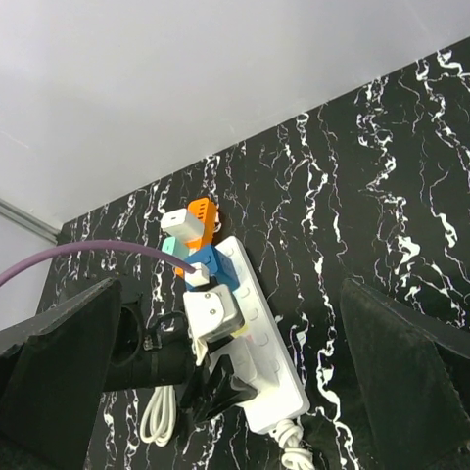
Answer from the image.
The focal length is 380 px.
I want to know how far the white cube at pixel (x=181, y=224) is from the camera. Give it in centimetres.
approximately 65.2 centimetres
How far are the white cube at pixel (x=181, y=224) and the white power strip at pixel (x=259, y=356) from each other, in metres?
approximately 0.268 metres
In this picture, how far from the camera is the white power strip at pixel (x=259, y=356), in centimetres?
approximately 48.8 centimetres
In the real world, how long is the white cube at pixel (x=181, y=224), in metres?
approximately 0.076 metres
